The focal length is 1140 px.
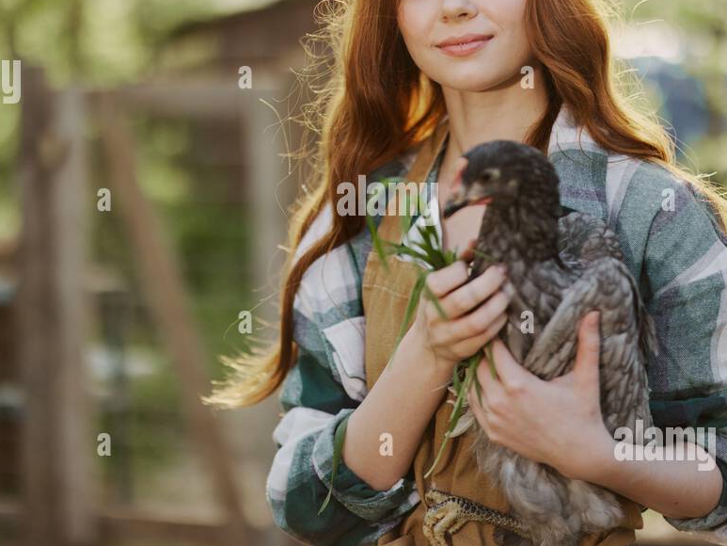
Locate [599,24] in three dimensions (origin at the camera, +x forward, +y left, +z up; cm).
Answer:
(194, -41, 43)

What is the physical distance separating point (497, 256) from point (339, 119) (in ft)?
1.86

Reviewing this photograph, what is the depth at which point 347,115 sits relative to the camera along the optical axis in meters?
2.14

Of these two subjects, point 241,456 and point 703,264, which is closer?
point 703,264

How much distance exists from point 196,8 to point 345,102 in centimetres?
862

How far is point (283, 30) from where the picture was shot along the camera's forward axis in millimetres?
6226

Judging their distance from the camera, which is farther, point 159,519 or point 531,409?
point 159,519

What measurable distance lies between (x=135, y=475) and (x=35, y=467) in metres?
1.54

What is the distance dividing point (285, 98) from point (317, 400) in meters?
2.32

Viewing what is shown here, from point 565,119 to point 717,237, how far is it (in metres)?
0.33

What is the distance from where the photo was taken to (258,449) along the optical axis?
543 centimetres

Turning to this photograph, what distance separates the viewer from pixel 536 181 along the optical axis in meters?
1.70

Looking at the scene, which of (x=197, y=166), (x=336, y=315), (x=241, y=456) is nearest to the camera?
(x=336, y=315)

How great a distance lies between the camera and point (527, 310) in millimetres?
1724

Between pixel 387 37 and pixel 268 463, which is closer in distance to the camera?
pixel 387 37

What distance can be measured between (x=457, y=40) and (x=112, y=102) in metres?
3.70

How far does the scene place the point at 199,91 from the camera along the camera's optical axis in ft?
17.8

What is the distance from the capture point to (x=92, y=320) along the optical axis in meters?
5.73

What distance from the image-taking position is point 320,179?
257 centimetres

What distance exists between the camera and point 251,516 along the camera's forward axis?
5.93 meters

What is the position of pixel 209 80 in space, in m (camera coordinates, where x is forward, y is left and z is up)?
(6.33, 0.86, 1.07)

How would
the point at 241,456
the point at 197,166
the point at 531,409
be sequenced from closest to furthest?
the point at 531,409
the point at 241,456
the point at 197,166

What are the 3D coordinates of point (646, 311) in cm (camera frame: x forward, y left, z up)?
(183, -46, -6)
